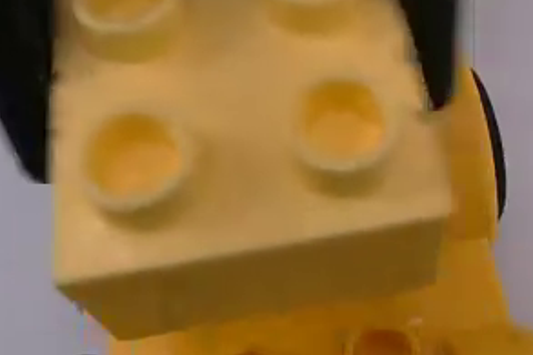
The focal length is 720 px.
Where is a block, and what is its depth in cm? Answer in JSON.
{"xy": [248, 152], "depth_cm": 6.0}
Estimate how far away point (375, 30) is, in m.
0.066
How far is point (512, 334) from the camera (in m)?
0.084
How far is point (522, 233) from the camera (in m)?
0.118
